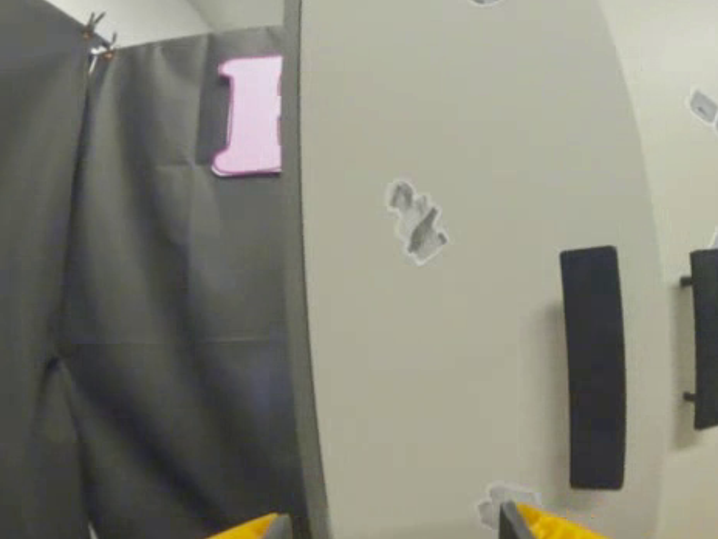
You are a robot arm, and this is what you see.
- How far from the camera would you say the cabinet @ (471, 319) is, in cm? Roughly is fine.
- Somewhere near 35 centimetres.
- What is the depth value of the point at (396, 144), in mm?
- Maybe 378 millimetres.
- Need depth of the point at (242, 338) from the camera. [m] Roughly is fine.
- Roughly 0.86 metres from the viewpoint.
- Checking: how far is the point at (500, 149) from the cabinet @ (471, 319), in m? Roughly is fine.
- The distance is about 0.15 metres.
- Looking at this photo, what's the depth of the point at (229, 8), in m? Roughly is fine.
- The point at (229, 8) sits about 2.29 metres away.
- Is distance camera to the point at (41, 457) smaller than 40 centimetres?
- no
